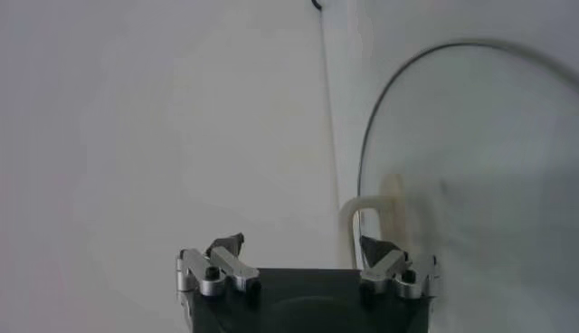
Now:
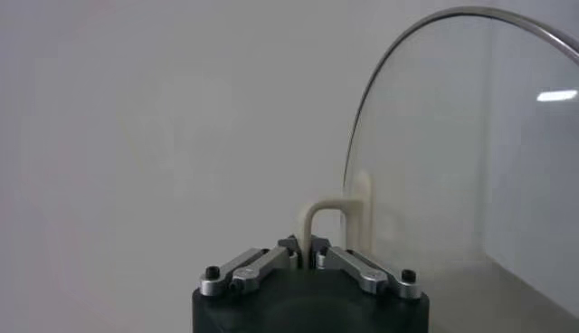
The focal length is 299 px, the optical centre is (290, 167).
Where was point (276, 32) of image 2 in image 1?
[85, 107]
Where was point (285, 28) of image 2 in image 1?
[95, 103]
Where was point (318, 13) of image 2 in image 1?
[135, 87]
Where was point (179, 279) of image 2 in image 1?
out of view
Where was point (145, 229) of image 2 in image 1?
out of view
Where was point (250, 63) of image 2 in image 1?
[51, 144]
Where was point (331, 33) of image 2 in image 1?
[149, 107]
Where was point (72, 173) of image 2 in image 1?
out of view
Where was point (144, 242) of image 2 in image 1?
out of view
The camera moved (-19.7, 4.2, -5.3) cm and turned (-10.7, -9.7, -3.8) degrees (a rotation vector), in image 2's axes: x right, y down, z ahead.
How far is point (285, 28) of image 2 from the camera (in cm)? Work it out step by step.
Match in image 1: (95, 103)
Lens distortion: small
With the camera's turn undone = (95, 103) rotated by (10.7, 9.7, 3.8) degrees = (158, 39)
Parallax in x = 158 - 285 = -127 px
Pixels from centre = 158 - 290 = -132 px
Depth = (focal length * move right - pixels from centre * move ahead) / parallax = (299 * (-19.7) - (-132) * (-5.3)) / (-127) = (-5890.3 - 699.6) / (-127) = -6589.9 / (-127) = 51.9 cm
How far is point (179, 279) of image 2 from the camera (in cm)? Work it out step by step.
Match in image 1: out of view, so can't triangulate
Depth ~ 56.7 cm
